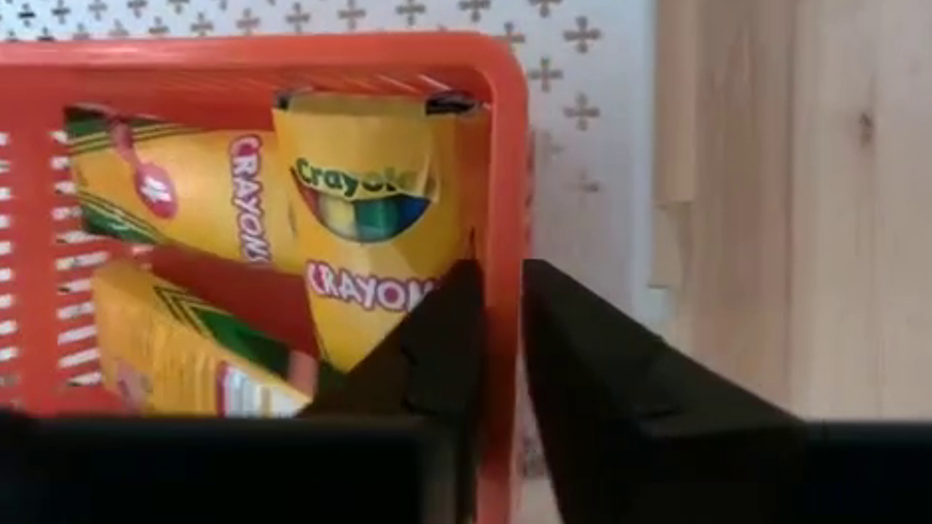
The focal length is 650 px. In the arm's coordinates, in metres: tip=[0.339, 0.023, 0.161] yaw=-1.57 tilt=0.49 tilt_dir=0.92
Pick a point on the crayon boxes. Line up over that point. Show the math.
Crayon boxes: at (371, 220)
Spot straight below the gripper: (550, 251)
Gap right in the picture ≈ -0.020 m
Gap up in the picture ≈ 0.010 m
Picture right, in the arm's axes = (cos(yaw), sin(yaw)) = (cos(-1.57), sin(-1.57)) = (0.001, -1.000)
Picture up, in the arm's axes = (-sin(yaw), cos(yaw)) = (1.000, 0.001)
Move = gap right × picture right + gap up × picture up = -0.020 × (0.001, -1.000) + 0.010 × (1.000, 0.001) = (0.010, 0.020) m
Target = tip + move = (0.339, 0.023) + (0.010, 0.020) = (0.349, 0.043) m
Distance to move = √(0.010² + 0.020²) = 0.022 m
Lined up before the move (within 0.02 m)? 0.022 ≥ 0.02, so no
